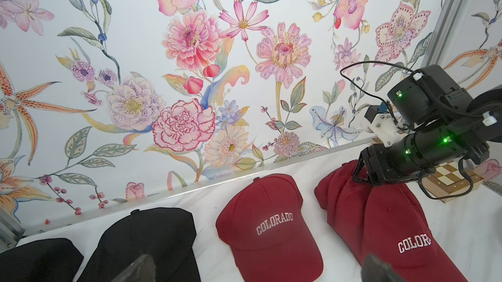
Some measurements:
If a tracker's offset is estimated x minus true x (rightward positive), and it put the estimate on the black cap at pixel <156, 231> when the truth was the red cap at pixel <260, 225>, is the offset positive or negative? negative
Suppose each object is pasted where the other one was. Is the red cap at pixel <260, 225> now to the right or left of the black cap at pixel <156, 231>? left
